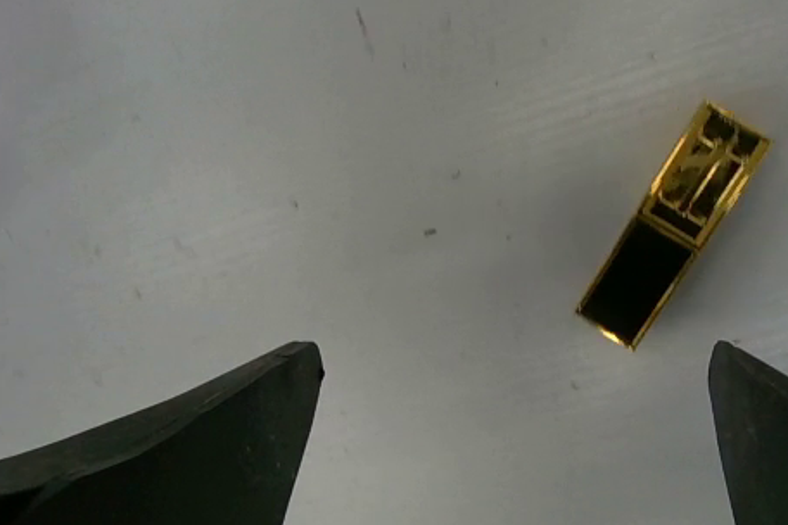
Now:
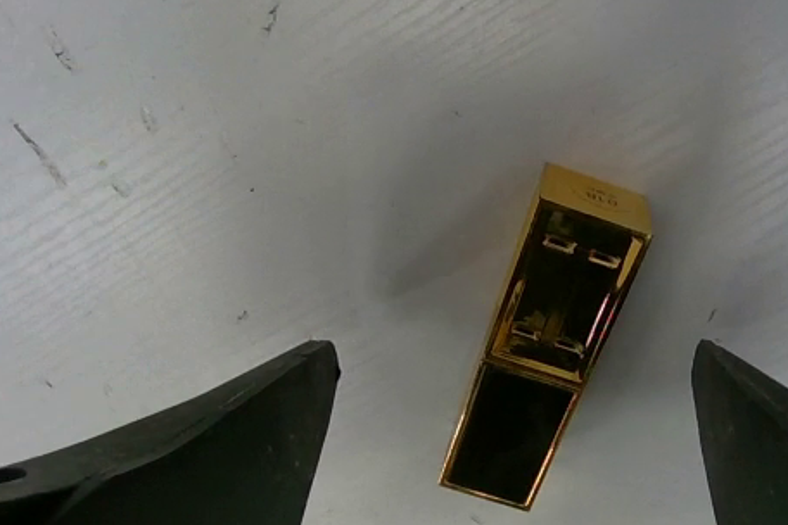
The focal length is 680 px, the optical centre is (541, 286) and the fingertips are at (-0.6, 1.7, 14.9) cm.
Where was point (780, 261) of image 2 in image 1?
out of view
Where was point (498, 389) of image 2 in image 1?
[639, 240]
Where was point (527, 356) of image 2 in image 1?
[665, 219]
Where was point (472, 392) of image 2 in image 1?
[619, 240]
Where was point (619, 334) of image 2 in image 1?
[727, 234]
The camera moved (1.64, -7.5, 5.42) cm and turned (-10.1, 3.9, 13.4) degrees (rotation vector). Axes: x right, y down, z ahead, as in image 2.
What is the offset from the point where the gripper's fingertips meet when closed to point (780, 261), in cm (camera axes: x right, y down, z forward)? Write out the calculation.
Same point in image 1: out of view, so can't triangulate
Depth by eye ≈ 15.0 cm
Right of the camera = (x - centre x) * depth / focal length = (780 - 541) * 15.0 / 680 = 5.3 cm
Down from the camera = (y - centre y) * depth / focal length = (261 - 286) * 15.0 / 680 = -0.6 cm
From the fingertips = (right, down, depth) - fingertips = (5.3, -0.6, 15.0) - (-0.6, 1.7, 14.9) = (5.9, -2.3, 0.1) cm
Would the fingertips close on that exact spot? no
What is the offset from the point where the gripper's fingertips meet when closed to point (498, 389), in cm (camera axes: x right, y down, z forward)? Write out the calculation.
Same point in image 1: (639, 240)
Lens distortion: small
With the camera's turn undone = (639, 240) rotated by (10.1, -3.9, -13.4) degrees = (567, 102)
Disparity in y = 102 - 389 = -287 px
Pixels from centre = 102 - 286 = -184 px
Depth = (focal length * move down - pixels from centre * move ahead) / disparity = (680 * (-7.5) - (-184) * 5.42) / (-287) = (-5100 - (-997.28)) / (-287) = -4102.72 / (-287) = 14.3 cm
Right of the camera = (x - centre x) * depth / focal length = (498 - 541) * 14.3 / 680 = -0.9 cm
Down from the camera = (y - centre y) * depth / focal length = (389 - 286) * 14.3 / 680 = 2.2 cm
From the fingertips = (right, down, depth) - fingertips = (-0.9, 2.2, 14.3) - (-0.6, 1.7, 14.9) = (-0.3, 0.5, -0.6) cm
Would the fingertips close on that exact spot? yes
